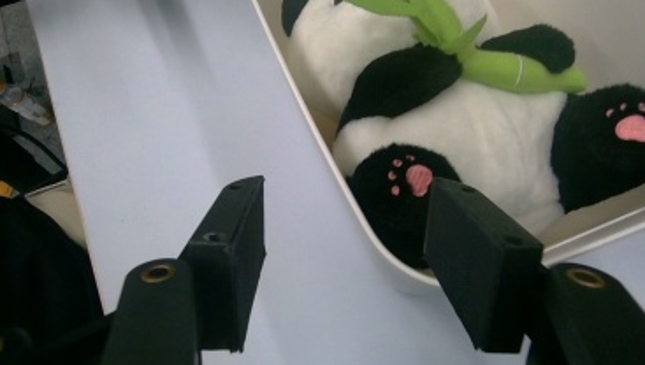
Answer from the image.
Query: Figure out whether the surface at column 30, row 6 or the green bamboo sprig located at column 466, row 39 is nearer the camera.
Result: The green bamboo sprig located at column 466, row 39 is closer.
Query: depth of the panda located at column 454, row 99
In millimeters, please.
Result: 199 mm from the camera.
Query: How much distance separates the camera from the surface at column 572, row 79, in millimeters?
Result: It's about 208 mm away.
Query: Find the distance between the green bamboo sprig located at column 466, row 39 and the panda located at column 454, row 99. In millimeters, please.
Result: About 29 mm apart.
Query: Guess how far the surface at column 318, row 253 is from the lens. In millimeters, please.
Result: About 282 mm from the camera.
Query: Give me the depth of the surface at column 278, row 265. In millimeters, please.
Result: 283 mm, roughly.
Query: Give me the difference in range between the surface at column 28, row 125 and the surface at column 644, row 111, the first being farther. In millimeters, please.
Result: 1019 mm more distance.
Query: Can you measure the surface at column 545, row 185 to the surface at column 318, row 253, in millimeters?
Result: Roughly 153 mm.
